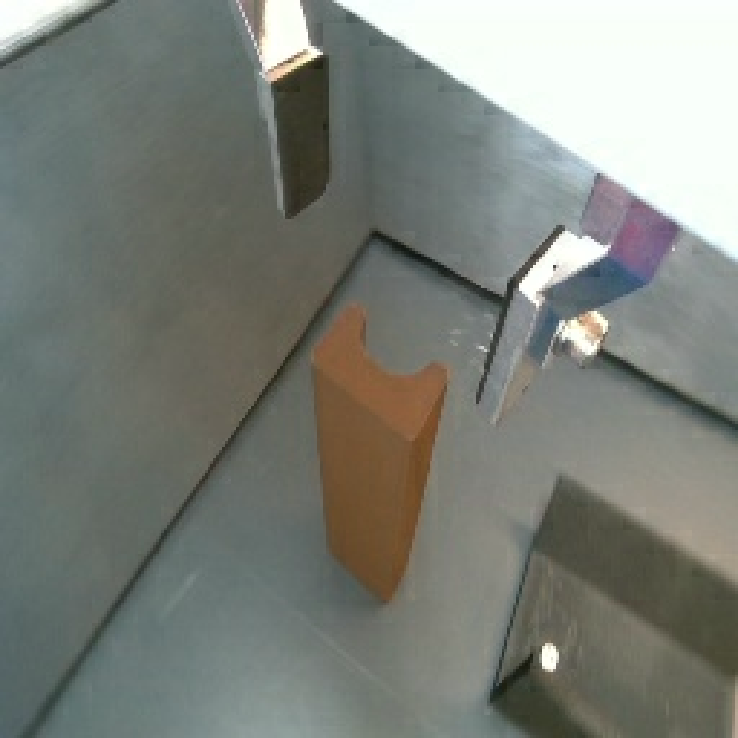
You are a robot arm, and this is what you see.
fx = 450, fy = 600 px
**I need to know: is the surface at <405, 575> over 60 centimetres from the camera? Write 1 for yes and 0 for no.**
0

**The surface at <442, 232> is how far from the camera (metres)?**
0.401 metres.

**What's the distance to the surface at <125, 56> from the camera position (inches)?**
11.3 inches.

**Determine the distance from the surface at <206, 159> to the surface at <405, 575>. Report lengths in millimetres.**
253 millimetres.

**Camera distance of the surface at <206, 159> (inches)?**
12.6 inches.

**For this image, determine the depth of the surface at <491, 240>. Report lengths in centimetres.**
38.7 centimetres.

